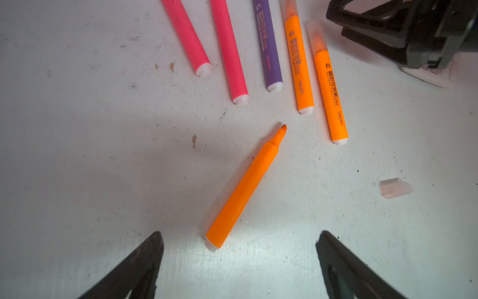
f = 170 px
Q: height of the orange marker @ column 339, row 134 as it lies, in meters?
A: 0.015 meters
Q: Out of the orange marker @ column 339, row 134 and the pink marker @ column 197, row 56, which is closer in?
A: the pink marker
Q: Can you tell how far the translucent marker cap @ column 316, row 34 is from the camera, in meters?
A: 0.196 meters
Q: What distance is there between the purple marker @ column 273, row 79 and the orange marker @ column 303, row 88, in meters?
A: 0.034 meters
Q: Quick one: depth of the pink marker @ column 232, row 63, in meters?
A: 0.150 meters
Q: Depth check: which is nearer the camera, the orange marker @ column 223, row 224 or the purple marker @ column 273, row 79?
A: the orange marker
